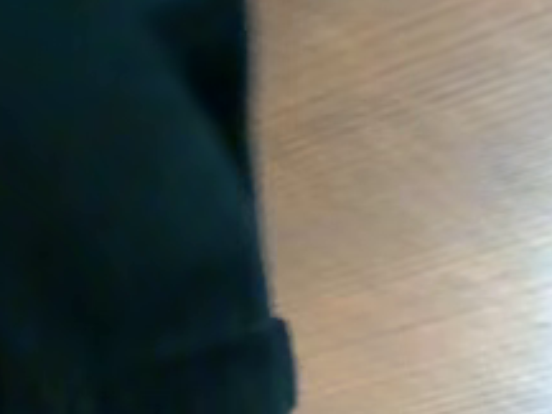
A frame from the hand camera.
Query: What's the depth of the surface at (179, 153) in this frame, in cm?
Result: 16 cm
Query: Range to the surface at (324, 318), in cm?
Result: 16 cm
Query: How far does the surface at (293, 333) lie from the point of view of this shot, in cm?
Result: 16 cm
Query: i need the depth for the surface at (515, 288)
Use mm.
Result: 157 mm
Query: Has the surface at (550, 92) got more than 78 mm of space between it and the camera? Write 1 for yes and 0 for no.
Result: 1
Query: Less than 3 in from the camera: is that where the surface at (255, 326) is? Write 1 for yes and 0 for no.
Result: 0
